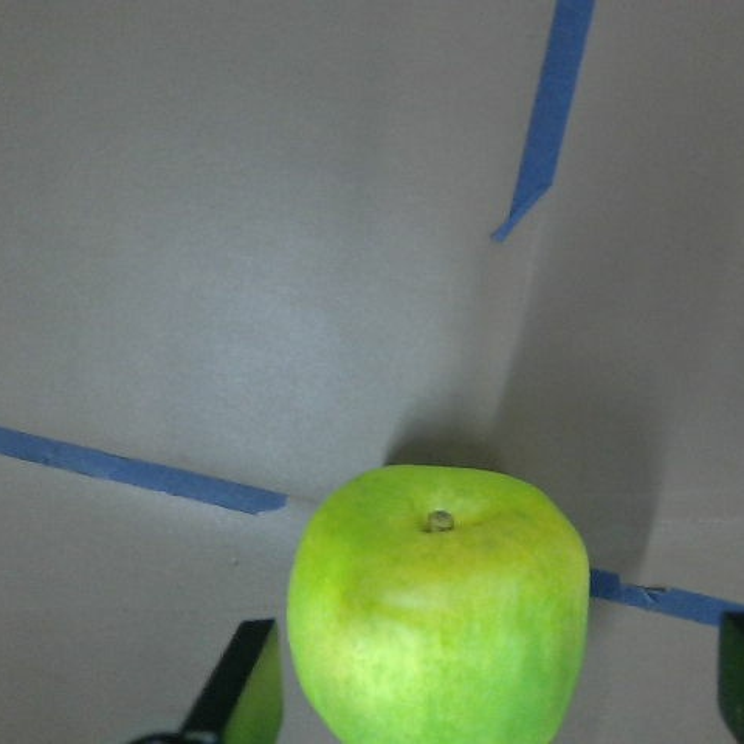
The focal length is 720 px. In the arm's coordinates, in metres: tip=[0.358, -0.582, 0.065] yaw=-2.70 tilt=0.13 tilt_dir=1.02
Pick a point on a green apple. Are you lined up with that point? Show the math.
Green apple: pixel (439, 605)
Spot straight below the gripper: (495, 626)
Offset right in the image ≈ -0.013 m
Offset up in the image ≈ 0.005 m
Image right, in the arm's axes = (cos(yaw), sin(yaw)) = (cos(-2.70), sin(-2.70)) = (-0.904, -0.427)
Image up, in the arm's axes = (-sin(yaw), cos(yaw)) = (0.427, -0.904)
Move = offset right * image right + offset up * image up = -0.013 * (-0.904, -0.427) + 0.005 * (0.427, -0.904) = (0.014, 0.001) m
Target = tip + move = (0.358, -0.582) + (0.014, 0.001) = (0.372, -0.581) m
Distance to move = sqrt(0.014^2 + 0.001^2) = 0.014 m
Lined up (within 0.02 m)? 0.014 < 0.02, so yes
